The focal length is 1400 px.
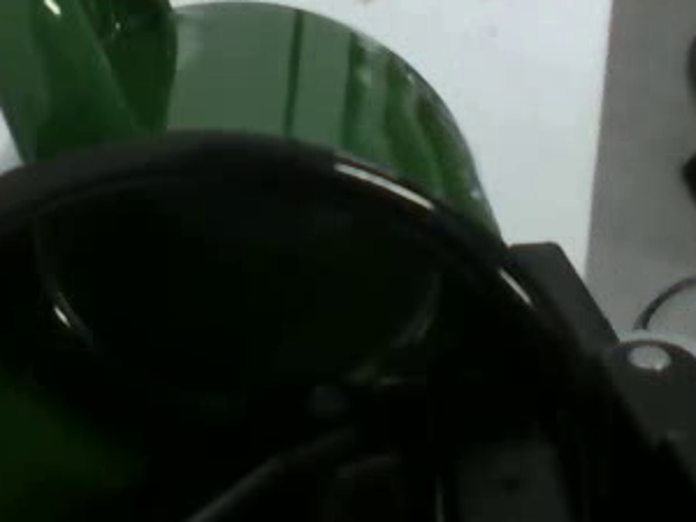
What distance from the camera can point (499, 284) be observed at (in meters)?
0.151

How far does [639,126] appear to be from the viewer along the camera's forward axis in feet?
4.175

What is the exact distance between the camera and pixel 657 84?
51.19 inches

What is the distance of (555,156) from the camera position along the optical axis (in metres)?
0.469

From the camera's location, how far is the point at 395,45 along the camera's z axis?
478mm

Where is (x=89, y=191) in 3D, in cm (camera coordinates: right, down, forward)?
(-2.6, -0.7, 14.0)

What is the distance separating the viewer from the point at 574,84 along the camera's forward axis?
48.5 cm

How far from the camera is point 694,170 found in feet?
4.119

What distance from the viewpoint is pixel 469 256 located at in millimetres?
150

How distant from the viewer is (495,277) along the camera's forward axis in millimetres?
151
